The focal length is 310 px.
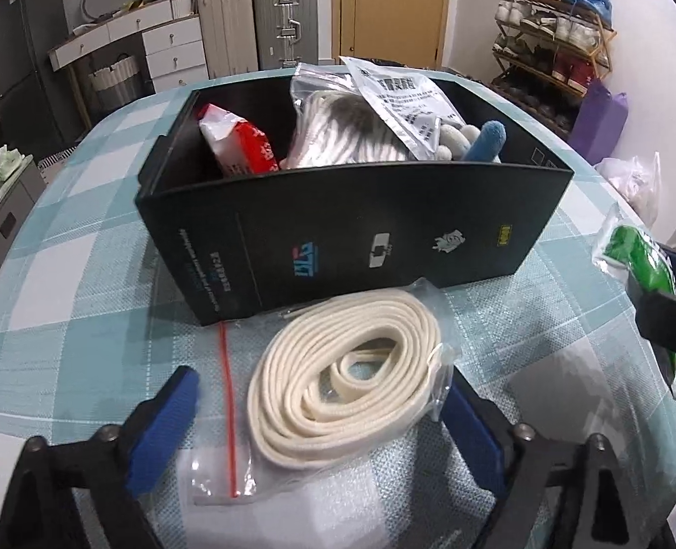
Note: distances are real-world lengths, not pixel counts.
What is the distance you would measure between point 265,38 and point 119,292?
177.2cm

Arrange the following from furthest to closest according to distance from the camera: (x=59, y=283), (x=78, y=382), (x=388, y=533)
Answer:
(x=59, y=283), (x=78, y=382), (x=388, y=533)

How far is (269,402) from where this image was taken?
92mm

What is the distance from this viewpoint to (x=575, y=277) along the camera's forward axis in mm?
163

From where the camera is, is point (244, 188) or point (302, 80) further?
point (302, 80)

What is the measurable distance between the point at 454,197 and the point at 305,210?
0.176 feet

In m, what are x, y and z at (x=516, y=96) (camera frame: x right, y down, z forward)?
(0.970, -0.952, 1.211)

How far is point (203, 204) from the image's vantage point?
8.1 cm

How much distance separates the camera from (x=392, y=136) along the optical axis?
0.430ft

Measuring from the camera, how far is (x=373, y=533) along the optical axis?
7.9 centimetres

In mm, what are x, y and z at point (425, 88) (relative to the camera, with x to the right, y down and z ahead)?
(56, -115, 157)

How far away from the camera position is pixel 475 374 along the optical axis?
12.1cm

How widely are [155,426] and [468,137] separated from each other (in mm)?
180

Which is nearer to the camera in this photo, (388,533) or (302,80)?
(388,533)

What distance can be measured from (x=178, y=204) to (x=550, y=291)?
0.640 feet

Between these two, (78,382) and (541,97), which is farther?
(541,97)

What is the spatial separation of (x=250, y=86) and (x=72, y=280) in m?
0.166

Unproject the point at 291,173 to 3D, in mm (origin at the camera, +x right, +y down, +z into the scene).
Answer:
(-13, -28, 81)

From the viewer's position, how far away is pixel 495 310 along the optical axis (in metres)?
0.144

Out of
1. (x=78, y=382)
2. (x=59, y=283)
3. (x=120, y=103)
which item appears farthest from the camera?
(x=120, y=103)

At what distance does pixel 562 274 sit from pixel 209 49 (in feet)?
6.127

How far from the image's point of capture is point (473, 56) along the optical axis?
168.1 centimetres

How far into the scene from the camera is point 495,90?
1.352 meters
